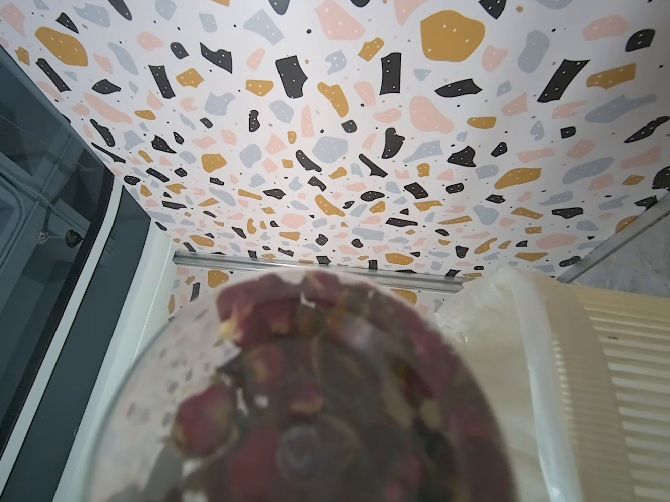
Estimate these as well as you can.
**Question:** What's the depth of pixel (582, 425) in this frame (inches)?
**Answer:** Pixel (582, 425) sits about 5.9 in away.

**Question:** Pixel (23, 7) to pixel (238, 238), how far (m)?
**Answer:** Roughly 0.540 m.

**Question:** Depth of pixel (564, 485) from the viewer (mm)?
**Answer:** About 144 mm from the camera.

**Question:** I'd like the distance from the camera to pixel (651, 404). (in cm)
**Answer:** I'd say 15.8 cm.

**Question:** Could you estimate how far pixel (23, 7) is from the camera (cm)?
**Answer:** Depth: 38.2 cm.

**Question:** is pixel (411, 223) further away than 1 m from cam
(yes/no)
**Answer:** No.

